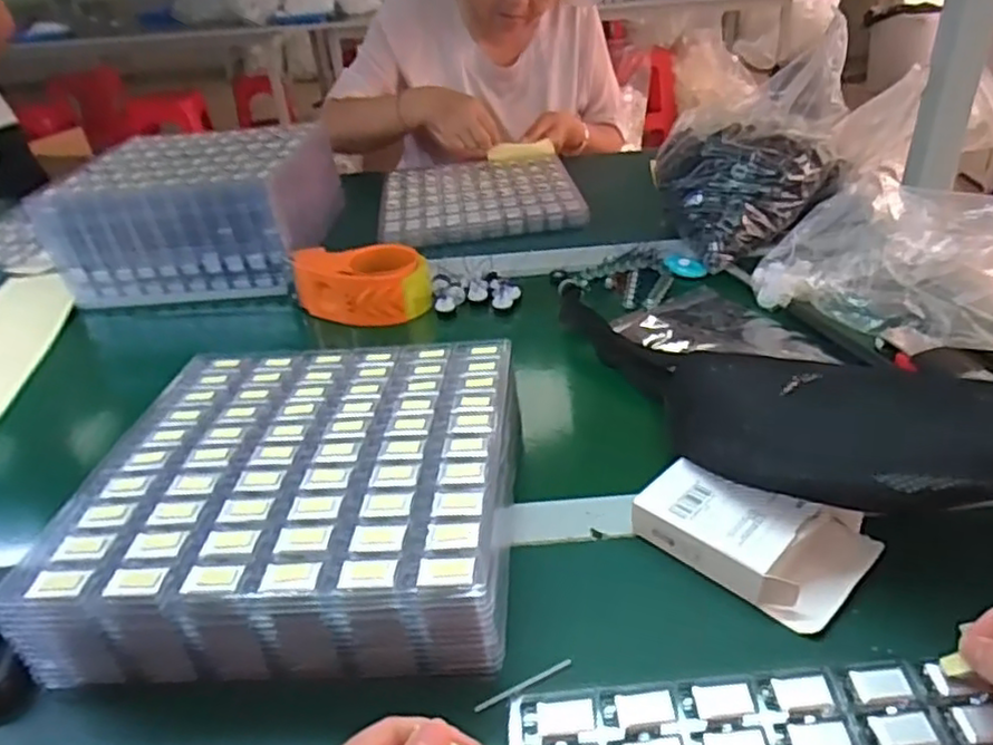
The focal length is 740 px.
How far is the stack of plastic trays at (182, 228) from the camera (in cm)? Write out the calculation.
Edge pixels: (32, 228), (343, 202)
Physical span: about 39.1 cm
Apparent span = sqrt((343 - 32)^2 + (228 - 202)^2) = 312 px
Distance from the camera = focal length * physical span / apparent span = 740 * 39.1 / 312 = 92.7 cm
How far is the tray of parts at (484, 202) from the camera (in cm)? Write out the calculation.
Edge pixels: (378, 218), (581, 192)
Physical span: about 28.7 cm
Apparent span = sqrt((581 - 378)^2 + (218 - 192)^2) = 205 px
Distance from the camera = focal length * physical span / apparent span = 740 * 28.7 / 205 = 103.6 cm
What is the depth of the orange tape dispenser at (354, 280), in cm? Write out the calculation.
Edge pixels: (295, 290), (431, 283)
Physical span: about 15.3 cm
Apparent span = sqrt((431 - 295)^2 + (290 - 283)^2) = 136 px
Distance from the camera = focal length * physical span / apparent span = 740 * 15.3 / 136 = 83.2 cm
